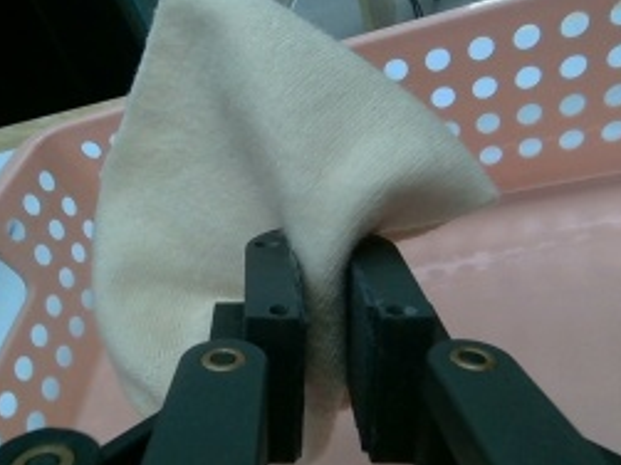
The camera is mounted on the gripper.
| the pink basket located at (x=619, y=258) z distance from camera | 7.9 in |
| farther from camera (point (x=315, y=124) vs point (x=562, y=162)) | point (x=562, y=162) |
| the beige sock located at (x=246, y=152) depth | 4.3 in |
